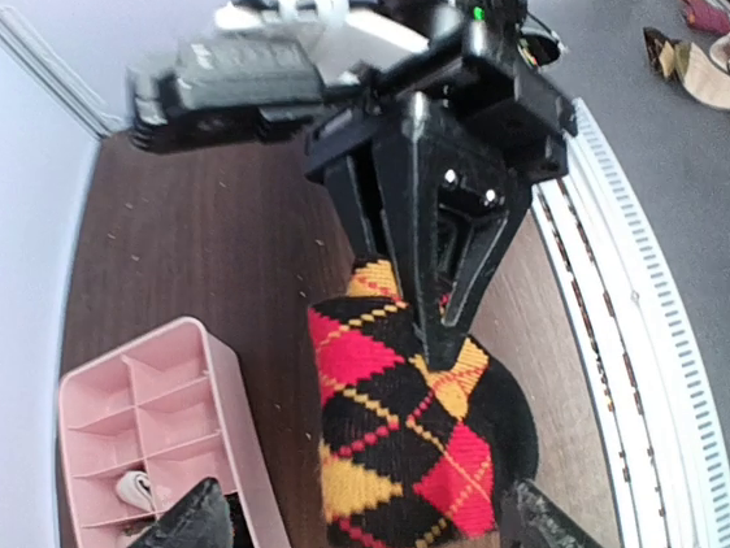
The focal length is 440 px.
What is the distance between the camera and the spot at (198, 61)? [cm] 9.5 cm
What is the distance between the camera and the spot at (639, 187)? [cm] 44.1 cm
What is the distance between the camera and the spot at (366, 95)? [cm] 14.7 cm
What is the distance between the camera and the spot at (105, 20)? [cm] 60.1 cm
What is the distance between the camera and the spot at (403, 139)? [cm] 12.9 cm
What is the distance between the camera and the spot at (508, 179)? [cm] 15.2 cm
